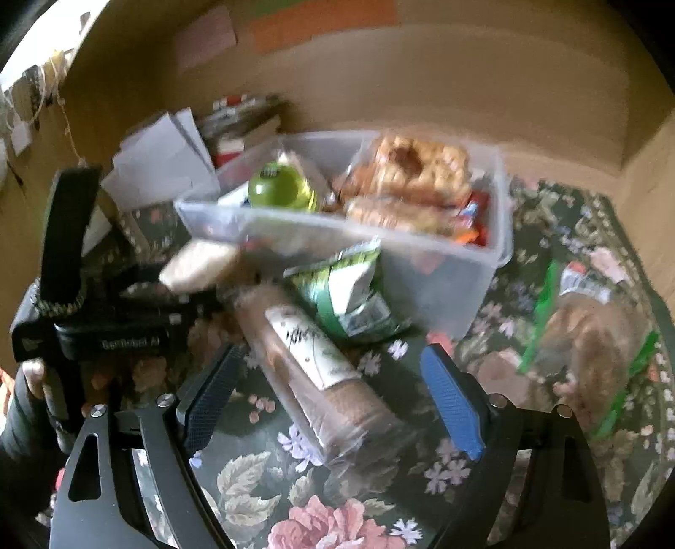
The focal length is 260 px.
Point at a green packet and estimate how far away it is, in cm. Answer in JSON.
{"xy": [343, 286], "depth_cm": 12.7}
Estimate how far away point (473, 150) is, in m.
0.19
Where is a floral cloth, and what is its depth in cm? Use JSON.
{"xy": [270, 492], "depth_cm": 9.8}
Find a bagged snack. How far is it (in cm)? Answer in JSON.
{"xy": [413, 170], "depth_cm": 16.9}
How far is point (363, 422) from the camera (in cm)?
9.0
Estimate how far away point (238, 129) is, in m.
0.28
